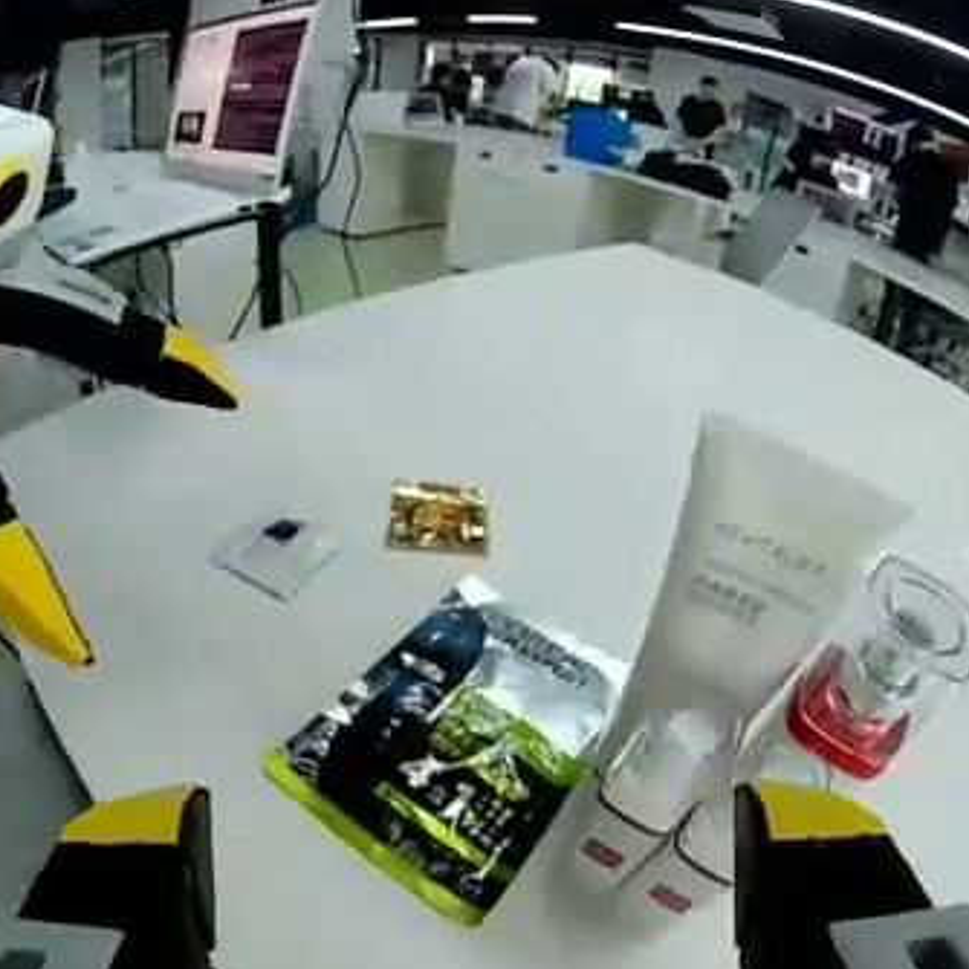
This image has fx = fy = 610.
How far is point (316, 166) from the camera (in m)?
3.264
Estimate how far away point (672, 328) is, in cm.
72.9
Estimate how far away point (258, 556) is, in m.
0.353
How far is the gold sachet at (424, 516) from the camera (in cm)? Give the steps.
True size ≈ 6.4 cm
Endpoints: (390, 514), (488, 521)
Size in pixels = √((488 - 390)² + (521 - 514)²) = 98 px
Depth = focal length · true size / size in pixels = 610 · 6.4 / 98 = 39.8 cm
